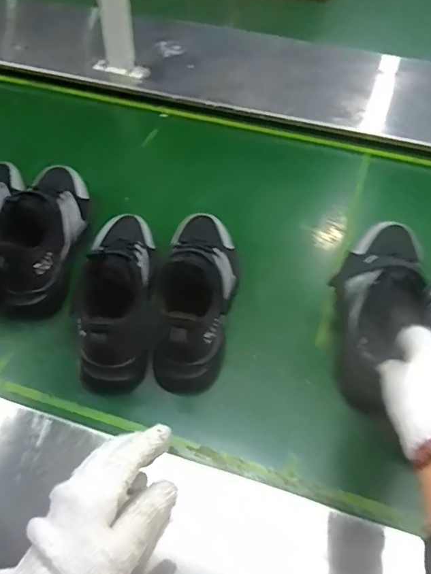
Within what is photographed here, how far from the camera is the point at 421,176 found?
74.6 centimetres

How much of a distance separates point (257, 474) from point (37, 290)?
0.322m

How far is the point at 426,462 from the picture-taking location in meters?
0.325

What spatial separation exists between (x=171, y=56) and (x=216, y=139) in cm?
20.2

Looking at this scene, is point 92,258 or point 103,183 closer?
point 92,258

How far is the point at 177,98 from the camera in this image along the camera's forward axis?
833 mm

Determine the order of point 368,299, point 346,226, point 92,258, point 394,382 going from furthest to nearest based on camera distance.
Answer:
point 346,226, point 368,299, point 92,258, point 394,382

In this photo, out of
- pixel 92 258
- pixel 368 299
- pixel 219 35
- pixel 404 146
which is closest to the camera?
pixel 92 258

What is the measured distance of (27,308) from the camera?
573 millimetres

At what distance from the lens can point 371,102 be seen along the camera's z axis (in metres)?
0.834

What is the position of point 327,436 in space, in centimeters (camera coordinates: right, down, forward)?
(12.5, 16.9, 54.9)

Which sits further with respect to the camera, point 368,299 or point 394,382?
point 368,299

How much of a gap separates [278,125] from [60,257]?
42.8 cm

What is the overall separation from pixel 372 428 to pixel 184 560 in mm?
286

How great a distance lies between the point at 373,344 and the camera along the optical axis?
508 millimetres

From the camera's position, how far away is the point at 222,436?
1.858ft

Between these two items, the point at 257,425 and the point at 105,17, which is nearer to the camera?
the point at 257,425

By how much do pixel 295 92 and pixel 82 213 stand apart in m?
0.430

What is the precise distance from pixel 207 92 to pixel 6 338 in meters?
0.524

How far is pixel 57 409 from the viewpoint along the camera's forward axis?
1.679 feet

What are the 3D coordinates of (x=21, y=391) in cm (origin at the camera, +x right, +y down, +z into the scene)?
(-21.0, 11.3, 51.4)

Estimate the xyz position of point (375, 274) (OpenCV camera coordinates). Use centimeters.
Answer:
(17.3, -1.3, 54.2)

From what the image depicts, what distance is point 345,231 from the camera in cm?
70.2
